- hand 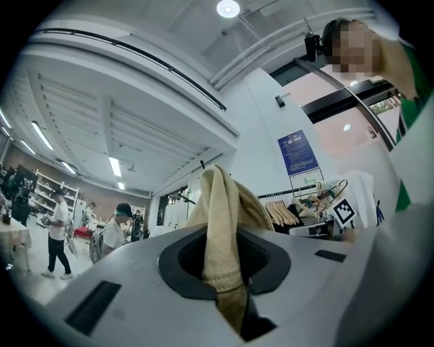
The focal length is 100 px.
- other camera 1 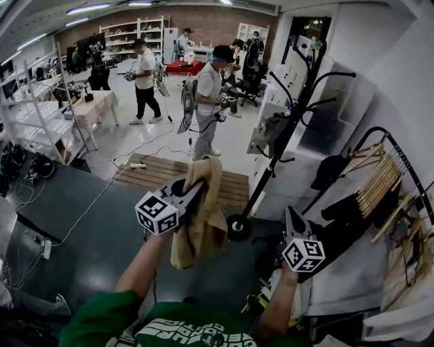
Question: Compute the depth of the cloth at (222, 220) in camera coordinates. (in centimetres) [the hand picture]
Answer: 8

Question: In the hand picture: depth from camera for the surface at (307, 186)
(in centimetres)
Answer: 64

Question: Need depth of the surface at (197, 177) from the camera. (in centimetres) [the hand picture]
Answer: 217

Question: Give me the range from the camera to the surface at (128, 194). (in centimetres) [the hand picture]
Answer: 380

